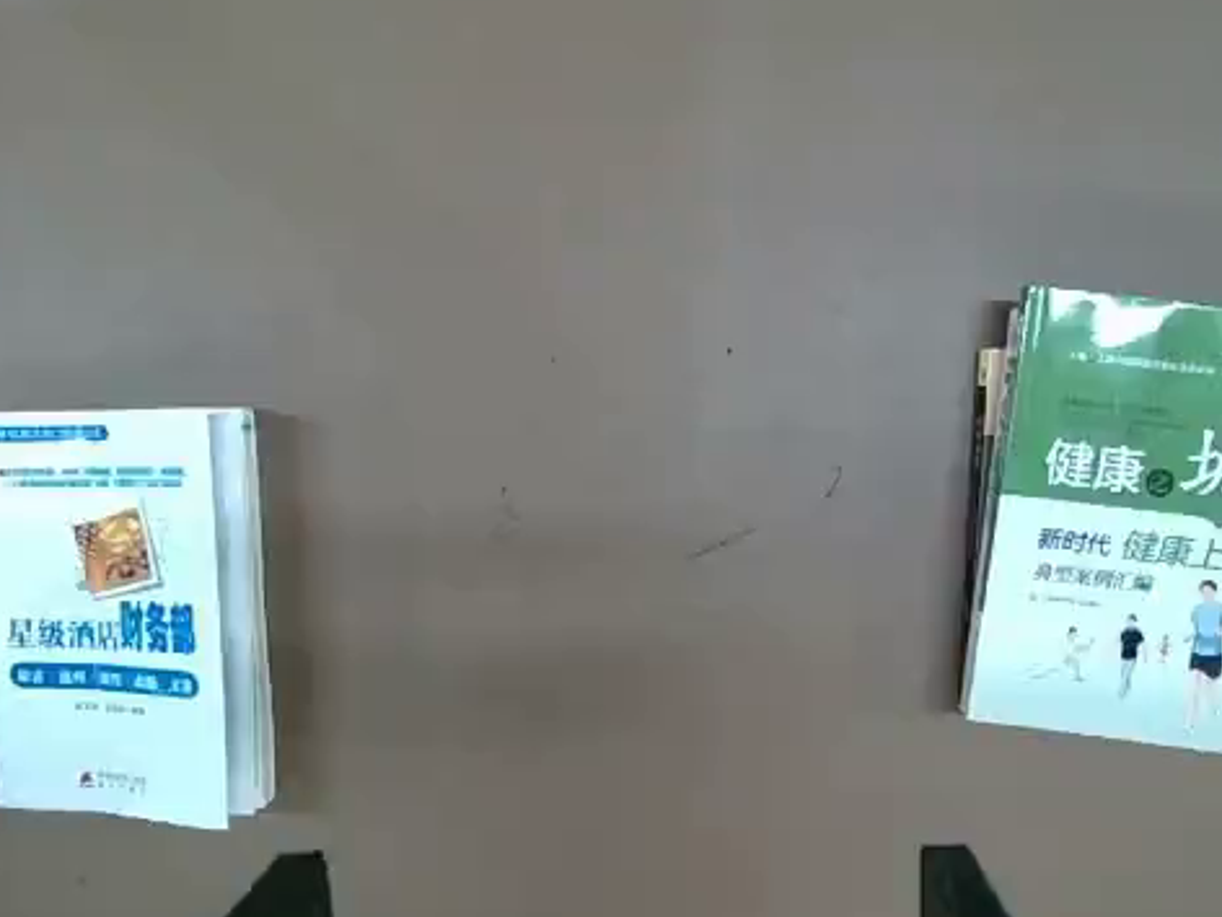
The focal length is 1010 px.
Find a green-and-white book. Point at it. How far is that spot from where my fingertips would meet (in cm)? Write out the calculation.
Where the fingertips would meet: pixel (634, 853), depth ≈ 15.6 cm
Green-and-white book: pixel (1150, 527), depth ≈ 54.1 cm
Ahead = object depth - fingertip depth = 54.1 - 15.6 = 38.5 cm
Right of the fingertips ≈ 25.8 cm
Down from the fingertips ≈ -4.1 cm
Distance = √(ahead² + right² + down²) = √(38.5² + 25.8² + (-4.1)²) = 46.5 cm
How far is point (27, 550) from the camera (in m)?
0.569
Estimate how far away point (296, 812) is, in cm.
61.4
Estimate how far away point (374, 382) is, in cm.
59.0
